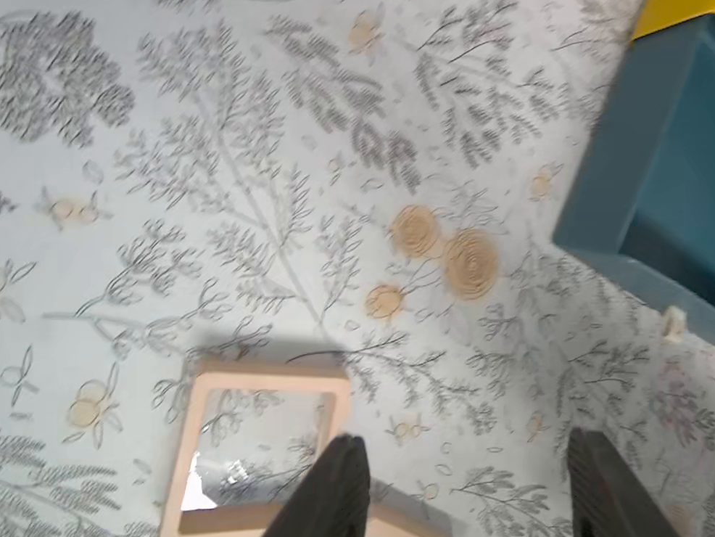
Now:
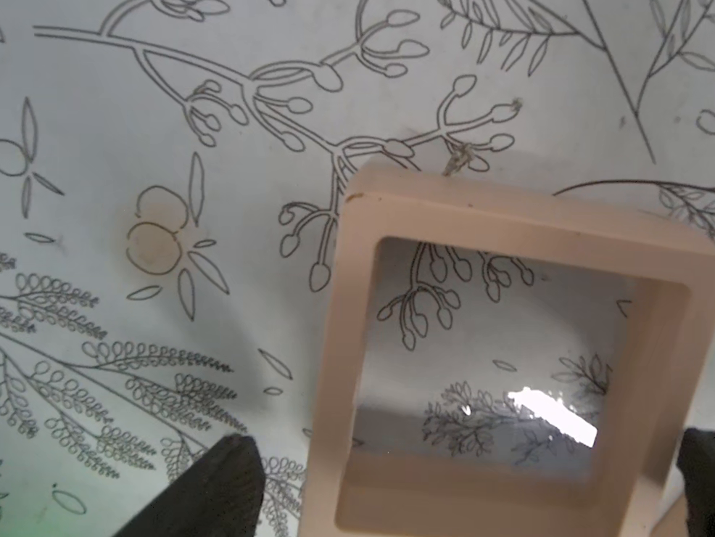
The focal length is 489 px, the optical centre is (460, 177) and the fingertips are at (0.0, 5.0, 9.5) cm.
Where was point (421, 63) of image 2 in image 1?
[228, 313]
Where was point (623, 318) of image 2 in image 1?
[321, 414]
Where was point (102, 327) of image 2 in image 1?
[44, 461]
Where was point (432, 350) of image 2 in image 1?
[227, 445]
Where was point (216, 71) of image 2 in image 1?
[131, 325]
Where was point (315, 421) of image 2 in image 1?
[164, 493]
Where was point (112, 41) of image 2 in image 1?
[82, 317]
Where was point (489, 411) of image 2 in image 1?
[256, 474]
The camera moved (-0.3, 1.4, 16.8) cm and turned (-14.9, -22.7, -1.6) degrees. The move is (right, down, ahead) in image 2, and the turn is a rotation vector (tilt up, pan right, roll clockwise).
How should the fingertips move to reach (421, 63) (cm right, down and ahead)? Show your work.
Match in image 1: (228, 313)
Lens distortion: small, but non-square pixels can throw off triangulation
Depth by eye ~ 9.4 cm
Right of the camera ~ -0.7 cm
Down from the camera ~ -2.0 cm
From the fingertips = (right, down, depth) - fingertips = (-0.7, -2.0, 9.4) - (0.0, 5.0, 9.5) = (-0.7, -7.0, -0.1) cm
Between the fingers? no
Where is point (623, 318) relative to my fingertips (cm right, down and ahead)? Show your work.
Match in image 1: (321, 414)
Lens distortion: small
With the camera's turn undone = (321, 414) rotated by (14.9, 22.7, 1.6) degrees = (519, 265)
Shift in x = 519 - 623 = -104 px
Pixels from centre = 519 - 460 = 59 px
Depth = (focal length * move right - pixels from centre * move ahead) / shift = (489 * (-0.3) - 59 * 16.8) / (-104) = (-146.7 - 991.2) / (-104) = -1137.9 / (-104) = 10.9 cm
Right of the camera ~ 3.7 cm
Down from the camera ~ 3.0 cm
From the fingertips = (right, down, depth) - fingertips = (3.7, 3.0, 10.9) - (0.0, 5.0, 9.5) = (3.7, -2.0, 1.4) cm
Between the fingers? no
